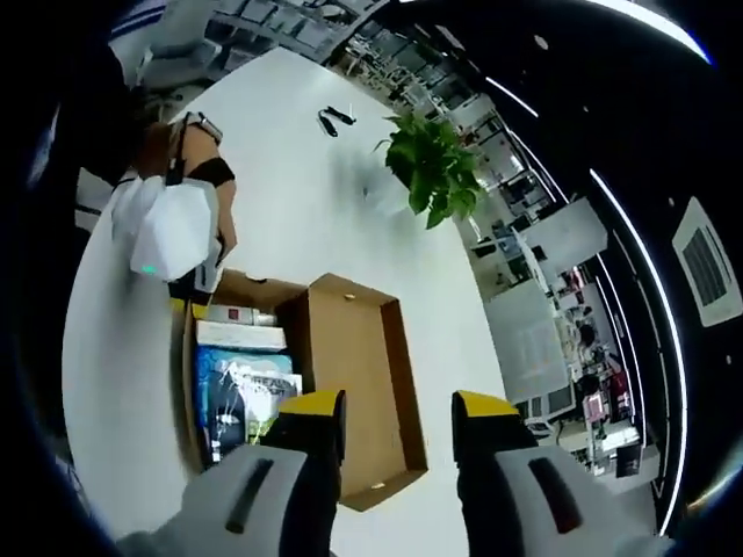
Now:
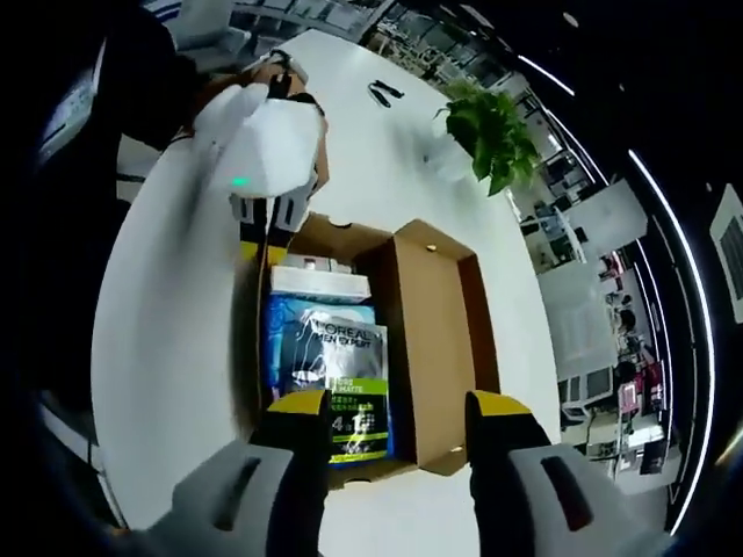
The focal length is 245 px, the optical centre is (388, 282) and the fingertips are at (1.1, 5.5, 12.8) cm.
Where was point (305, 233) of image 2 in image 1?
[226, 288]
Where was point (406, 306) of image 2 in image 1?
[316, 359]
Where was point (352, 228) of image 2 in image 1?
[267, 282]
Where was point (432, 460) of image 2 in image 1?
[349, 494]
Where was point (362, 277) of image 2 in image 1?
[278, 330]
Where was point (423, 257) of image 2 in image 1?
[340, 306]
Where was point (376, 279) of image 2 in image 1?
[292, 331]
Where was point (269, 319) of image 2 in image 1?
[198, 368]
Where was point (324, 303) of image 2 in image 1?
[245, 353]
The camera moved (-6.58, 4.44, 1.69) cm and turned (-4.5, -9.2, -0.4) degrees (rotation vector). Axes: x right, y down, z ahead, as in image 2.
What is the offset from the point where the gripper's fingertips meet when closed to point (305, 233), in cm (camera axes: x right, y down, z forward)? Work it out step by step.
Match in image 1: (226, 288)
Lens distortion: too large to triangulate
Estimated depth ≈ 28.5 cm
Right of the camera ≈ -10.2 cm
Down from the camera ≈ -6.0 cm
From the fingertips = (right, down, depth) − fingertips = (-10.2, -6.0, 28.5) − (1.1, 5.5, 12.8) = (-11.3, -11.5, 15.7) cm
Between the fingers? no
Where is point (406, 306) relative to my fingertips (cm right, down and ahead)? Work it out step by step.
Match in image 1: (316, 359)
Lens distortion: too large to triangulate
Estimated depth ≈ 29.9 cm
Right of the camera = (x − centre x) × depth ÷ focal length = (406 − 388) × 29.9 ÷ 245 = 2.2 cm
Down from the camera = (y − centre y) × depth ÷ focal length = (306 − 282) × 29.9 ÷ 245 = 2.9 cm
From the fingertips = (right, down, depth) − fingertips = (2.2, 2.9, 29.9) − (1.1, 5.5, 12.8) = (1.1, -2.6, 17.1) cm
Between the fingers? no
